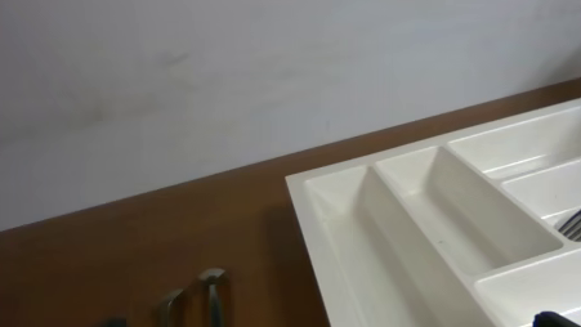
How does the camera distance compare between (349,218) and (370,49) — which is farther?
(370,49)

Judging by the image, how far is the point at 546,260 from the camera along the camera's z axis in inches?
10.16

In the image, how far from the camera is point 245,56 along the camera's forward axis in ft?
1.91

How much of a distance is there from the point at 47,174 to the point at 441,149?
51.7 cm

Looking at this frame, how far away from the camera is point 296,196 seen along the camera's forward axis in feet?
1.37

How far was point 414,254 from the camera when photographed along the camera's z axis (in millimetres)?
335

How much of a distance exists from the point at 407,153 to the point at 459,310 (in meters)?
0.21

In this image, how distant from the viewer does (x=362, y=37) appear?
1.949ft

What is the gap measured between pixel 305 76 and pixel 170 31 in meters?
0.18

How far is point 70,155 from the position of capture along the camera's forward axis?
1.954 feet

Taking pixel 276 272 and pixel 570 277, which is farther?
pixel 276 272

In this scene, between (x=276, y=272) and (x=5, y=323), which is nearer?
(x=276, y=272)

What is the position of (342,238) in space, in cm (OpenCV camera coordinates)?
(5.3, 7.6, 41.8)

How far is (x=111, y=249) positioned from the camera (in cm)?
50.5

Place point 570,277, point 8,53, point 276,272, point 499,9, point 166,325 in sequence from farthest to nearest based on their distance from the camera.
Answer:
point 499,9, point 8,53, point 276,272, point 166,325, point 570,277

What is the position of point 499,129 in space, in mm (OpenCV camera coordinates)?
(232, -38, 445)

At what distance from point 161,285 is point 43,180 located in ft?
0.96

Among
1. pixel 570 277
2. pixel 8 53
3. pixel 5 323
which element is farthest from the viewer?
pixel 8 53

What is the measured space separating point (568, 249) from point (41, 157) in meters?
0.62

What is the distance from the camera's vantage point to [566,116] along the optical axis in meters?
0.45

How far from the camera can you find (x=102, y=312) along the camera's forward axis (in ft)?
1.32

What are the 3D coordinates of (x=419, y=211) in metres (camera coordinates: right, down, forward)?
(0.137, 0.051, 0.429)

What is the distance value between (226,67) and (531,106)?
45.2 cm
